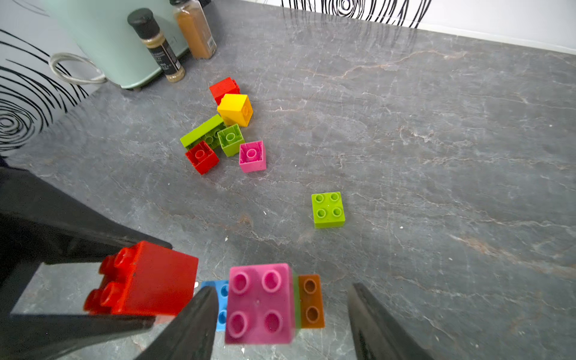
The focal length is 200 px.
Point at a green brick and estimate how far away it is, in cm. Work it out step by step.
Pixel: (327, 203)
Edges: (313, 211), (343, 208)
Span in the image = √((343 − 313)² + (211 − 208)²) = 30 px
True span ≈ 3.1 cm
Distance = focal length × true span / span in the image = 200 × 3.1 / 30 = 20.7 cm
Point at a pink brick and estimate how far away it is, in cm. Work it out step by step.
Pixel: (261, 321)
Edges: (227, 303), (294, 303)
Span in the image = 294 − 227 = 67 px
True span ≈ 3.2 cm
Distance = focal length × true span / span in the image = 200 × 3.2 / 67 = 9.6 cm
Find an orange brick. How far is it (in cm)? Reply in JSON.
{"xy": [309, 281], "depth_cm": 12.2}
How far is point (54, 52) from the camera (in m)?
0.417
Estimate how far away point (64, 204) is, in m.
0.100
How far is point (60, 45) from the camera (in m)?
0.418
